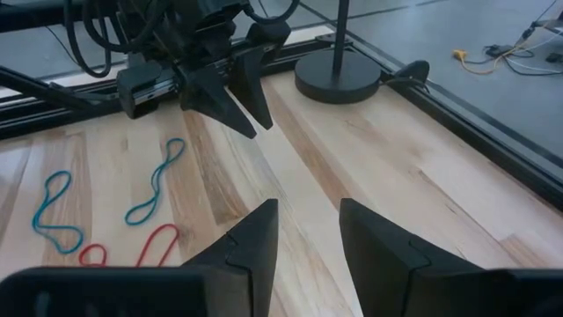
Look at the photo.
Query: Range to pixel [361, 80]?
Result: 486 mm
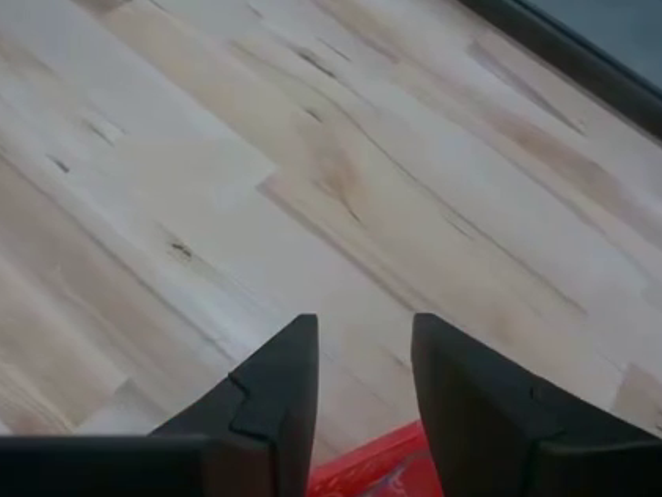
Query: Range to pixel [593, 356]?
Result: 277 mm
